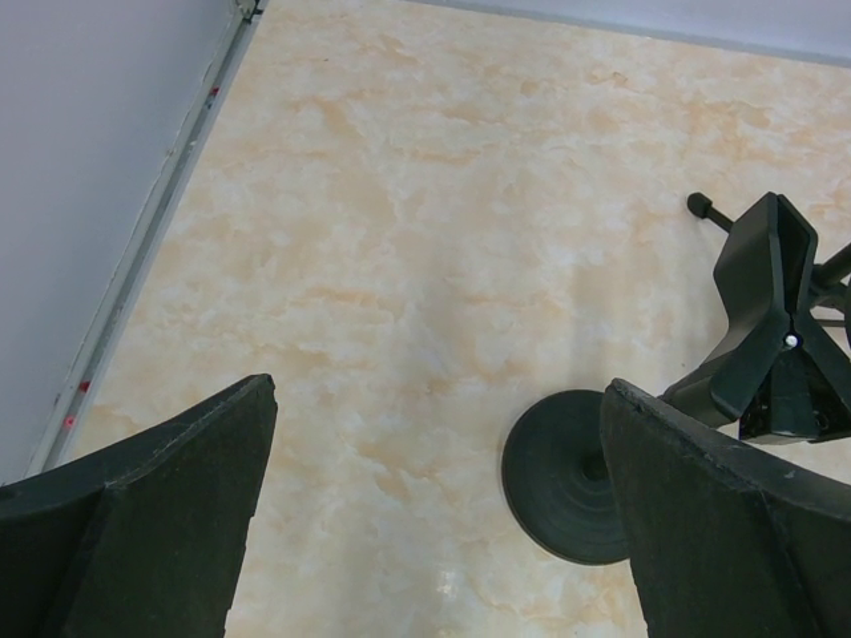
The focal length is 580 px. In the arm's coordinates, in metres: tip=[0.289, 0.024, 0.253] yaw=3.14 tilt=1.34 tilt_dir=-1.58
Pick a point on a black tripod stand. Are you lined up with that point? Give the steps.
Black tripod stand: pixel (777, 382)
Where the gripper would land, going straight down: (422, 522)
Gap right in the picture ≈ 0.102 m
Gap up in the picture ≈ 0.009 m
Picture right, in the arm's axes = (cos(yaw), sin(yaw)) = (cos(3.14), sin(3.14)) = (-1.000, 0.002)
Picture up, in the arm's axes = (-sin(yaw), cos(yaw)) = (-0.002, -1.000)
Move = gap right × picture right + gap up × picture up = 0.102 × (-1.000, 0.002) + 0.009 × (-0.002, -1.000) = (-0.102, -0.009) m
New position = tip + move = (0.289, 0.024) + (-0.102, -0.009) = (0.187, 0.015) m
Distance to move = √((-0.102)² + (-0.009)²) = 0.102 m
Lined up (within 0.02 m)? 0.102 ≥ 0.02, so no
